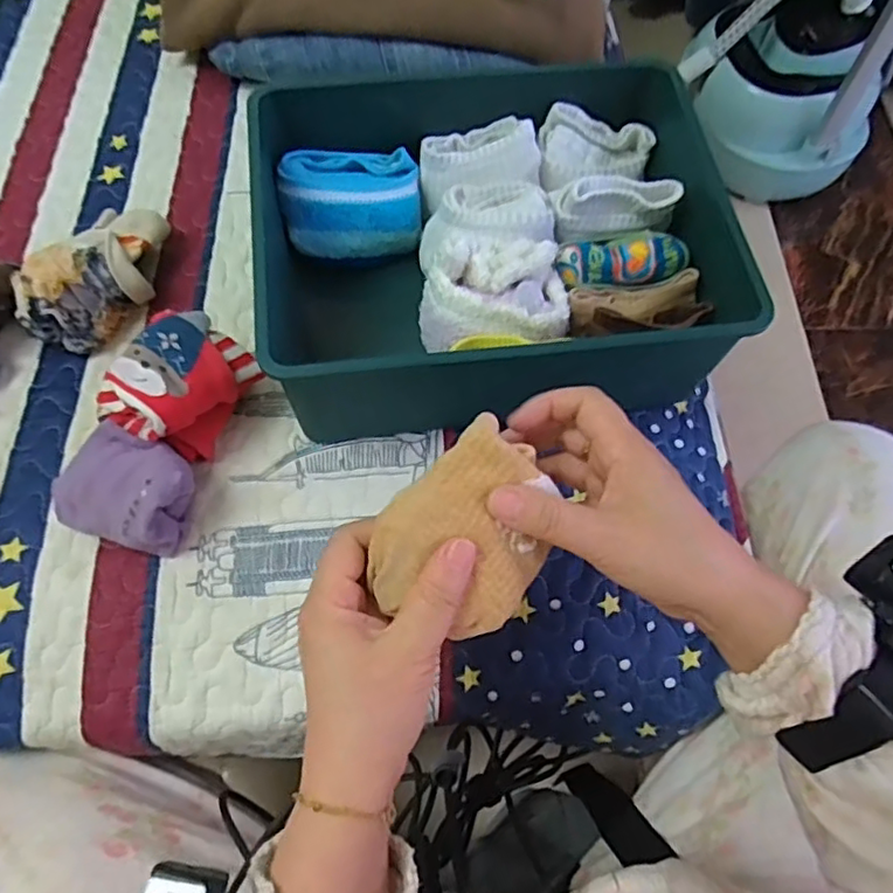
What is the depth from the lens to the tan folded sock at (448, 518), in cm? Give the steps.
Opposite edges: (377, 606), (535, 453)
Actual size across the line of sight: about 10.1 cm
Apparent size = sqrt((535 - 377)^2 + (606 - 453)^2) = 220 px
Focal length: about 680 px
Distance from the camera = focal length * actual size / apparent size = 680 * 10.1 / 220 = 31.2 cm
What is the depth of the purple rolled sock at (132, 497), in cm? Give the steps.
Opposite edges: (59, 474), (188, 528)
Actual size across the line of sight: about 8.8 cm
Apparent size = sqrt((188 - 59)^2 + (528 - 474)^2) = 140 px
Distance from the camera = focal length * actual size / apparent size = 680 * 8.8 / 140 = 42.7 cm
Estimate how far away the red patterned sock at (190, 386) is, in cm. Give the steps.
Opposite edges: (205, 314), (131, 435)
Actual size across the line of sight: about 9.4 cm
Apparent size = sqrt((205 - 131)^2 + (435 - 314)^2) = 142 px
Distance from the camera = focal length * actual size / apparent size = 680 * 9.4 / 142 = 45.0 cm
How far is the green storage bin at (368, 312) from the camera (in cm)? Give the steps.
Opposite edges: (251, 265), (758, 265)
Actual size across the line of sight: about 35.7 cm
Apparent size = 758 - 251 = 507 px
Distance from the camera = focal length * actual size / apparent size = 680 * 35.7 / 507 = 47.9 cm
